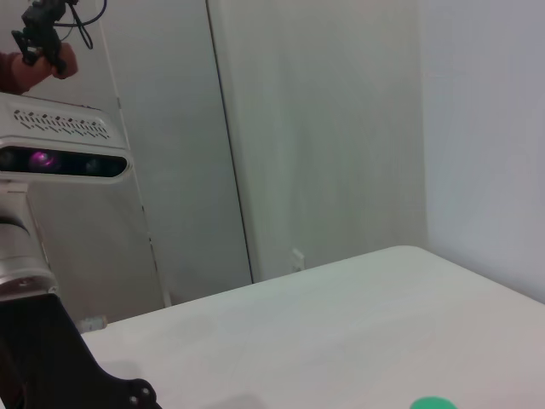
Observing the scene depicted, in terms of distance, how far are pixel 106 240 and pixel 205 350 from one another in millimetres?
1315

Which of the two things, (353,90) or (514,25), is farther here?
(353,90)

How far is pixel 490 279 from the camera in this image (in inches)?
23.71

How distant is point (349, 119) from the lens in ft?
3.57

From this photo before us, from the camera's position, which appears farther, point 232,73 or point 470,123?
point 232,73

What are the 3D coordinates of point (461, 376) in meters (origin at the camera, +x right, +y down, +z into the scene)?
(0.155, 0.144, 0.439)

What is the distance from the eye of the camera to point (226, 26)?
1548 millimetres

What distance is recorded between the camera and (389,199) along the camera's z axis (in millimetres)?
1016

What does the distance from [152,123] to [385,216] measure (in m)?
0.94

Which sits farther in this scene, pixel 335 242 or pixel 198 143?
pixel 198 143

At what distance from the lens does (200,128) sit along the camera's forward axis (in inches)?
68.02

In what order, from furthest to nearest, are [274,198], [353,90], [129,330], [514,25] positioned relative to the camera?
1. [274,198]
2. [353,90]
3. [129,330]
4. [514,25]

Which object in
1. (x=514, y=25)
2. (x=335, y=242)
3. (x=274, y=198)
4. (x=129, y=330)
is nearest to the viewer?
(x=514, y=25)

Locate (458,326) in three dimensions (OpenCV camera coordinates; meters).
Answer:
(0.179, 0.120, 0.515)

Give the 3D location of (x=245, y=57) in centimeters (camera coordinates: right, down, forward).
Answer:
(-9.4, -42.6, 148.8)

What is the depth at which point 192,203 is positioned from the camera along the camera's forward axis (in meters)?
1.78

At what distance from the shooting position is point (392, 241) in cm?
104.2

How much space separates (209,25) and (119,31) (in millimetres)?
281

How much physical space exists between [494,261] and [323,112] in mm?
672

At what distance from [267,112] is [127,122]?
0.51m

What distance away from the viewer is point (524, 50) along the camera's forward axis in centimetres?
49.0

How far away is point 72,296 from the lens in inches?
69.66

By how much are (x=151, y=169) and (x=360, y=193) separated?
86.0 centimetres
